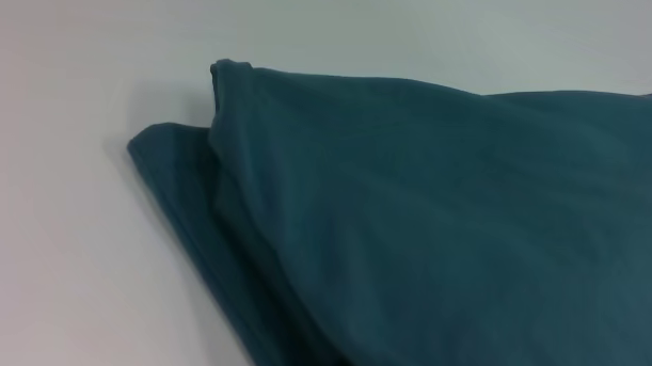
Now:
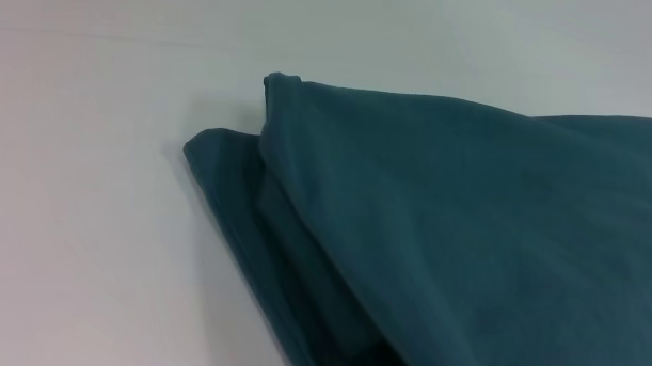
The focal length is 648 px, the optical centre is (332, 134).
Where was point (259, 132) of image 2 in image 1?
[210, 125]
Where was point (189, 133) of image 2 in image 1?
[134, 129]
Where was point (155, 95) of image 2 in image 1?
[99, 87]
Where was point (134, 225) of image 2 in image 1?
[68, 229]
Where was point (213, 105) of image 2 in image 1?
[165, 98]
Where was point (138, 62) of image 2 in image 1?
[82, 52]
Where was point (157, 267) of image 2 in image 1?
[91, 275]
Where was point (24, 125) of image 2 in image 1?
out of view
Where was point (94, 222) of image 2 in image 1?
[22, 226]
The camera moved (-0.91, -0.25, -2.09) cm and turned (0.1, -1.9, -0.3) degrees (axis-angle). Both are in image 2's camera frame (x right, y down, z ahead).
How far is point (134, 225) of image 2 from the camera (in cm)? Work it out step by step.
In image 1: (68, 229)
Lens distortion: small
With the camera's turn undone = (68, 229) rotated by (-0.1, 1.9, 0.3) degrees = (92, 228)
Disparity in x = 92 − 134 = -42 px
Pixels from centre = 92 − 332 = -240 px
Depth = (focal length × move right − pixels from centre × move ahead) ÷ disparity = (648 × (-0.91) − (-240) × (-2.09)) ÷ (-42) = (-589.68 − 501.6) ÷ (-42) = -1091.28 ÷ (-42) = 26.0 cm
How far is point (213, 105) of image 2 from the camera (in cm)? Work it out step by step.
In image 1: (165, 98)
Lens distortion: small
With the camera's turn undone = (165, 98) rotated by (-0.1, 1.9, 0.3) degrees = (188, 99)
Disparity in x = 188 − 213 = -25 px
Pixels from centre = 188 − 332 = -144 px
Depth = (focal length × move right − pixels from centre × move ahead) ÷ disparity = (648 × (-0.91) − (-144) × (-2.09)) ÷ (-25) = (-589.68 − 300.96) ÷ (-25) = -890.64 ÷ (-25) = 35.6 cm
